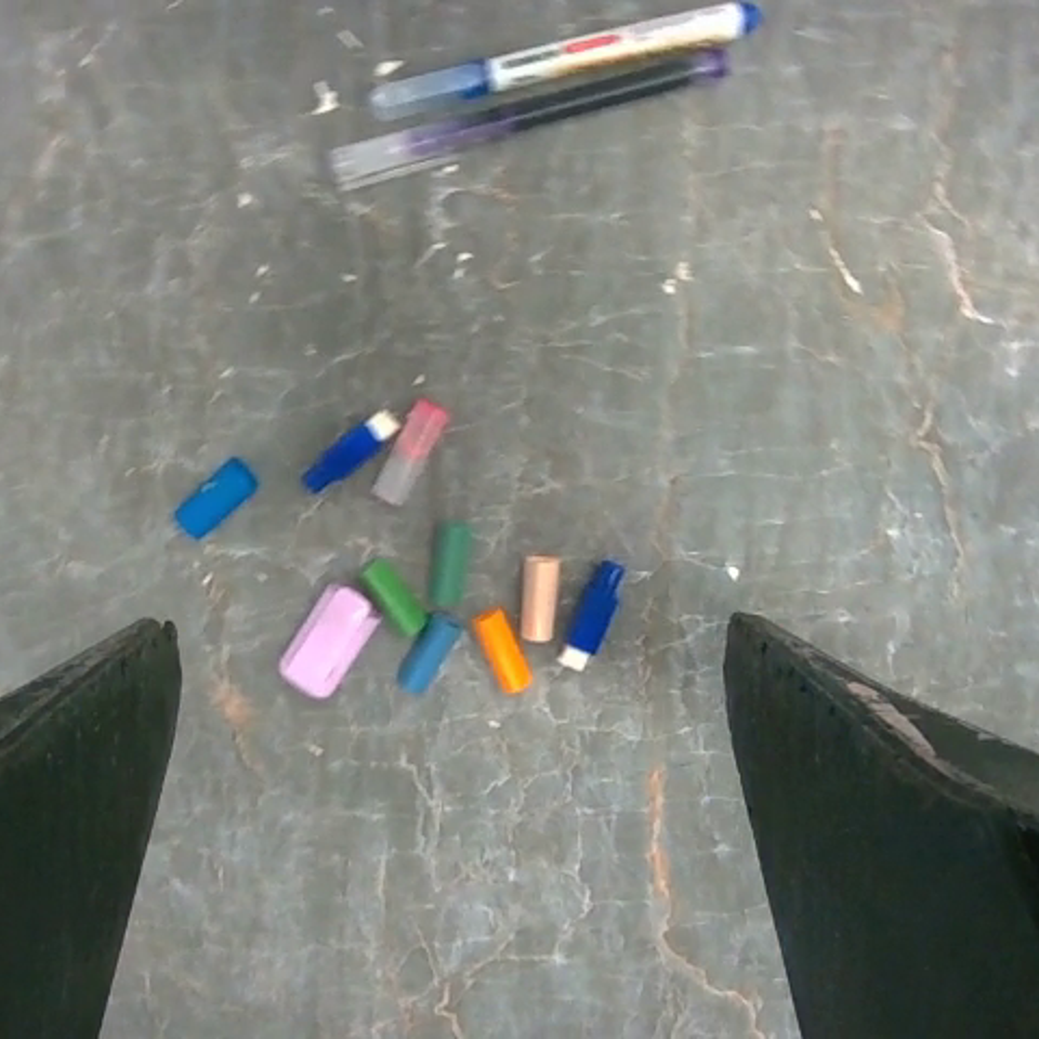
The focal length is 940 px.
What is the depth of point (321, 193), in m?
0.342
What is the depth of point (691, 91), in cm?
32.6
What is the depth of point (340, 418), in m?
0.352
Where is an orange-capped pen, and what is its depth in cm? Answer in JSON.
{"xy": [494, 628], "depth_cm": 34.8}
